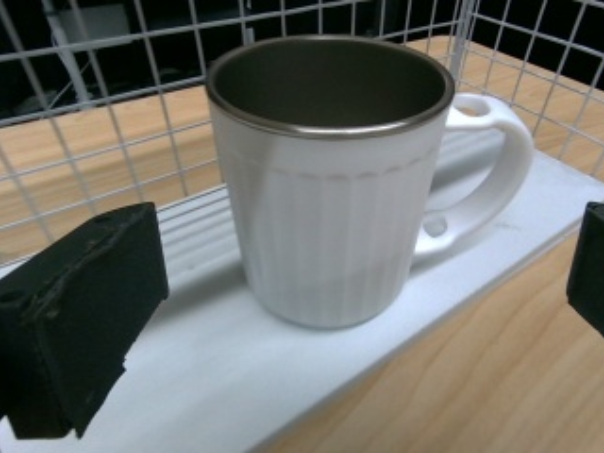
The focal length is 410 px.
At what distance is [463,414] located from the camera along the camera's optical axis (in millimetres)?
170

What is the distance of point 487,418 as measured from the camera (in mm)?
169

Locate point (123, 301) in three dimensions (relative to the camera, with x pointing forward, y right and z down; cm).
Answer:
(7.8, -3.2, 1.4)

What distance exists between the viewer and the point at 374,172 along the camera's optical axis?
4.89 inches

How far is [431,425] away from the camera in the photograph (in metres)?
0.17

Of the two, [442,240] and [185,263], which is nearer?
[442,240]

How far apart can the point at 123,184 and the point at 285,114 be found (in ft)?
0.54

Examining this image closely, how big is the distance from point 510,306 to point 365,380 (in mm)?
92

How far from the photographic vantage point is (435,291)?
7.83 inches

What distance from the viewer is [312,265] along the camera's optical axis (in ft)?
0.50

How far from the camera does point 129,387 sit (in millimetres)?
169

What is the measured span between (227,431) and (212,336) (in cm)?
4.3

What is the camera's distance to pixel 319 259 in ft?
0.49

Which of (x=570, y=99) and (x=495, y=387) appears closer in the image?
(x=495, y=387)

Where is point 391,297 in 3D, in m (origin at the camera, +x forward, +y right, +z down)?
(0.186, 0.041, 0.033)

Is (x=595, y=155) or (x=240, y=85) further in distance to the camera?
(x=595, y=155)

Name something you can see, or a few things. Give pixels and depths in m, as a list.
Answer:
- mug [335, 178]: 0.124 m

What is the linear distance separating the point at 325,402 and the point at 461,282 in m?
0.09
